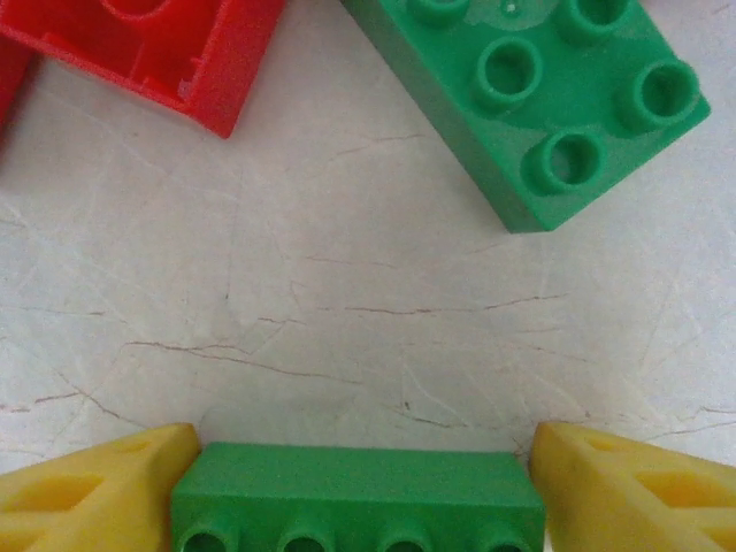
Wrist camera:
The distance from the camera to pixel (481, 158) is 7.6 centimeters.
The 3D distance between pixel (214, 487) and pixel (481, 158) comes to 7.2 centimeters.
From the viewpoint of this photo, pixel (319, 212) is 9.0 centimeters away.
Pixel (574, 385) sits 9.1 centimeters from the camera.
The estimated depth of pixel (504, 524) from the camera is 7.3 centimeters.
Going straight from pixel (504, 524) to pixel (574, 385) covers 3.3 centimeters.
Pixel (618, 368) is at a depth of 9.1 centimeters.
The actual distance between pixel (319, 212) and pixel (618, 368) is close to 6.8 centimeters.
